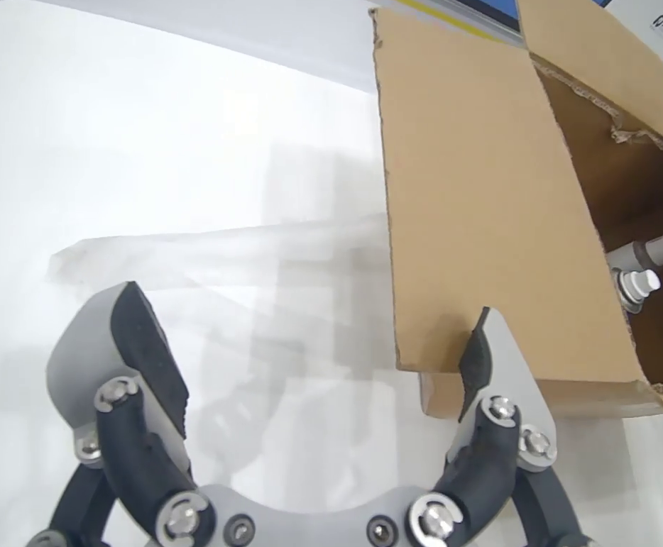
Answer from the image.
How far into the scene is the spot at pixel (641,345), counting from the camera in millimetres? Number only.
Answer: 354
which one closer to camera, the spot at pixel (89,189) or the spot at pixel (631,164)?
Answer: spot at pixel (89,189)
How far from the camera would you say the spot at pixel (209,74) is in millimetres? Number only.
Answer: 333
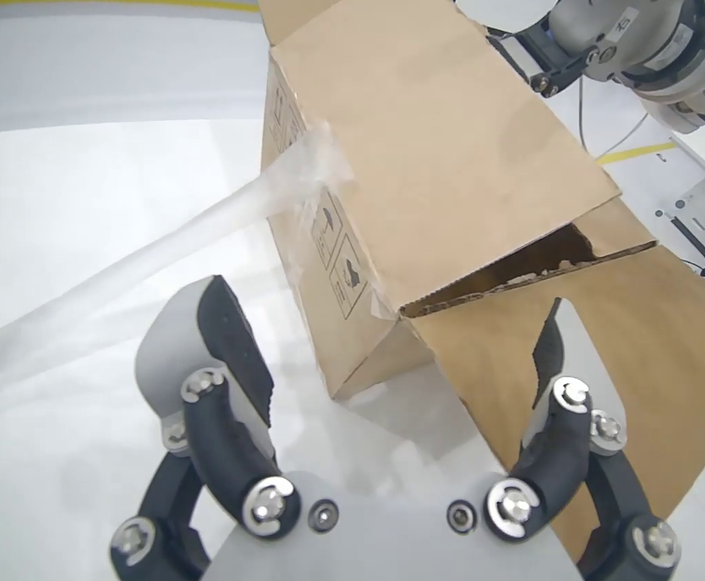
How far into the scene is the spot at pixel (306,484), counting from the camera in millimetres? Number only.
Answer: 64
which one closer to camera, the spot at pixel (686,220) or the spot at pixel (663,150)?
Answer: spot at pixel (686,220)
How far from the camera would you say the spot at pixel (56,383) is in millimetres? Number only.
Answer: 247
